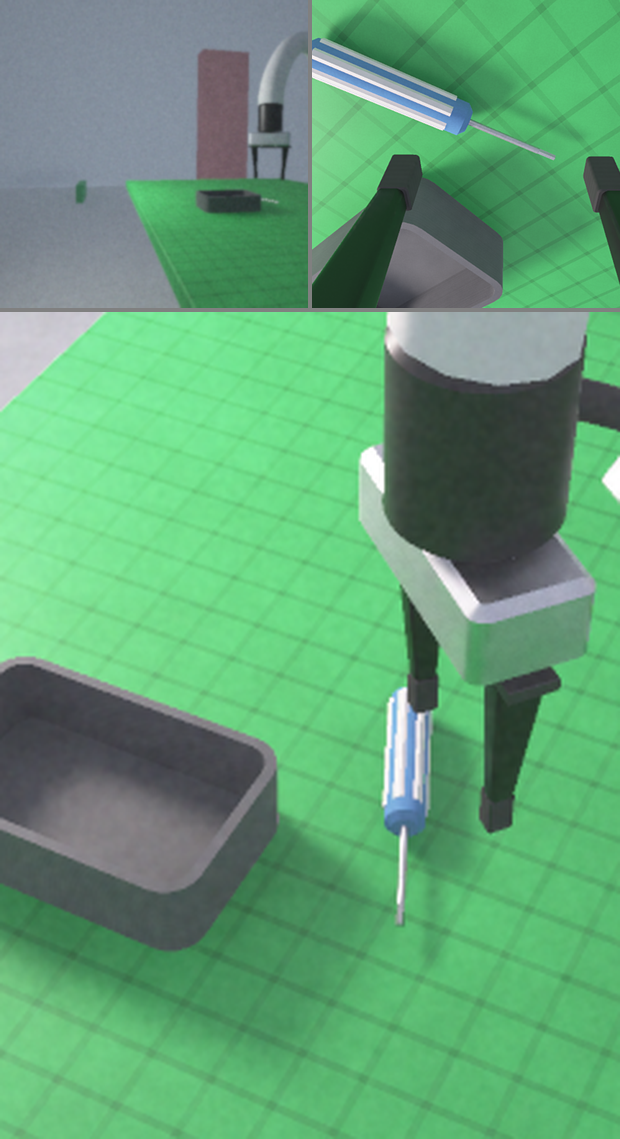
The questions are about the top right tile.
For alignment with the screwdriver at (394, 90), is a left correction of the hand required? True or false? -> True.
How far ahead of the fingertips is the tray at (423, 262), measured along the gripper's pointing direction? (in meters) -> 0.058
From the wrist camera, does the tray at (423, 262) show up left or right of the gripper? -> left
What is the projected distance from the fingertips to the screwdriver at (394, 90) along the approach direction? (in meters) -> 0.046
